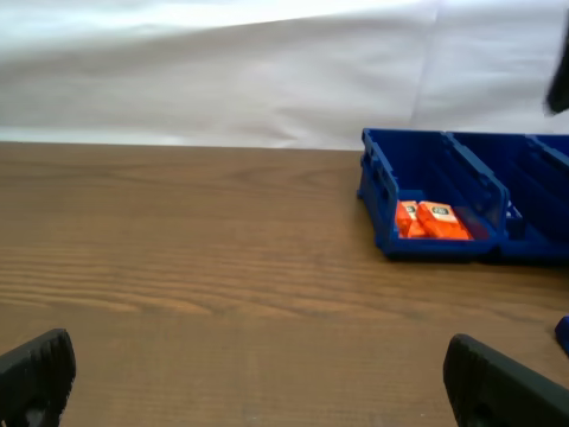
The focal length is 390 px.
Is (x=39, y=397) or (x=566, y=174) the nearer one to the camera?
(x=39, y=397)

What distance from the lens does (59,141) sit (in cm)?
58.6

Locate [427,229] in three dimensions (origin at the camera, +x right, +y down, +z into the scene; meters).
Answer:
(0.139, 0.016, 0.391)

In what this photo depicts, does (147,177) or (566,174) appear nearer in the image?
(566,174)

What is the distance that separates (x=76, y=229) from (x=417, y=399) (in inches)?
14.06

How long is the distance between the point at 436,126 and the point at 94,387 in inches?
21.92

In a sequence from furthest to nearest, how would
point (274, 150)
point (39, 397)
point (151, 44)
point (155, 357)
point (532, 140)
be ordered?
point (274, 150) → point (151, 44) → point (532, 140) → point (155, 357) → point (39, 397)

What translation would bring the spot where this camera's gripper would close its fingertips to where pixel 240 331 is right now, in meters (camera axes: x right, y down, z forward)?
(-0.027, 0.057, 0.206)

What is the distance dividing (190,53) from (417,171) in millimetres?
346

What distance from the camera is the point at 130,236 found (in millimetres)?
394

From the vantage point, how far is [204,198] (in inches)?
18.43

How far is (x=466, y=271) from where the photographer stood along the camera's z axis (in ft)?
1.27

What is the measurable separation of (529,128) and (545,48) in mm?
114

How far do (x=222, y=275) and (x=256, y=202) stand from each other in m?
0.14

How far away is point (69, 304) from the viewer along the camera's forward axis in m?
0.31

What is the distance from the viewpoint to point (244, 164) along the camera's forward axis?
558 millimetres

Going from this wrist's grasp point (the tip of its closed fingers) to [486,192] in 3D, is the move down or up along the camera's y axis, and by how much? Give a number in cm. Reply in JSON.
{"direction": "up", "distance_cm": 5.5}

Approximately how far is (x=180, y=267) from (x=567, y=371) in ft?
1.04

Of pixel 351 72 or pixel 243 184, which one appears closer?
pixel 243 184

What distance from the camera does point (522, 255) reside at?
0.38 m

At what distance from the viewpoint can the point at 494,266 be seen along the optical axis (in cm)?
39.5

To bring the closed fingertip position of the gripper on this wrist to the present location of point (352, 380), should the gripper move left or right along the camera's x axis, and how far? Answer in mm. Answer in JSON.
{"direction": "right", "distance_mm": 55}

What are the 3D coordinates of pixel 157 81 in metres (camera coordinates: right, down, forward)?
(-0.187, -0.193, 0.547)

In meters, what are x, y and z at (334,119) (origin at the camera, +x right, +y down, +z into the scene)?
(0.074, -0.141, 0.584)

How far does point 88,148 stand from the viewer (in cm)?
57.0

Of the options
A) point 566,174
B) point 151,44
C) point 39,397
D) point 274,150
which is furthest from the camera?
point 274,150

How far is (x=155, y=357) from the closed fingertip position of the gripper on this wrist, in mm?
210
